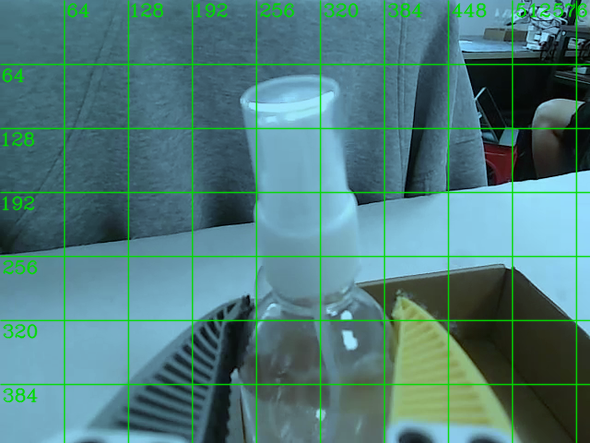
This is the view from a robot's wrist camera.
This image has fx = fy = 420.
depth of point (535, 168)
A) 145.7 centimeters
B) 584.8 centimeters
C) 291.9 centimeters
A
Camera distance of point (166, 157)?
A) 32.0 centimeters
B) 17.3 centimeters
A
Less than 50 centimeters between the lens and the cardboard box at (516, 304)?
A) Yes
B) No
A
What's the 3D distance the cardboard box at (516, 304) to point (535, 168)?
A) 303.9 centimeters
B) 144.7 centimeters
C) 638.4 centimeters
B
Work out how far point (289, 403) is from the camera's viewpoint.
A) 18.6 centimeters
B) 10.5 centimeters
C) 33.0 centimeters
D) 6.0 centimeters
B
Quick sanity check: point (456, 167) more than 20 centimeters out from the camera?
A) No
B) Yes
B
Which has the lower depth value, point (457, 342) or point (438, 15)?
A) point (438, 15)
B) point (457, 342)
B
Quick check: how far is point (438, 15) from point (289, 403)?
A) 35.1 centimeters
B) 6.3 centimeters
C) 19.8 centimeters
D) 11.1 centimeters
A
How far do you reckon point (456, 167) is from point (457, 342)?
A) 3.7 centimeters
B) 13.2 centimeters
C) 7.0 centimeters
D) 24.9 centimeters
D
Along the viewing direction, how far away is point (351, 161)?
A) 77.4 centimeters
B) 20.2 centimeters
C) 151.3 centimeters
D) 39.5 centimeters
D
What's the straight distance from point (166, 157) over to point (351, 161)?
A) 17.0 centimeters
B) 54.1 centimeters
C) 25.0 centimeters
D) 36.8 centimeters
A
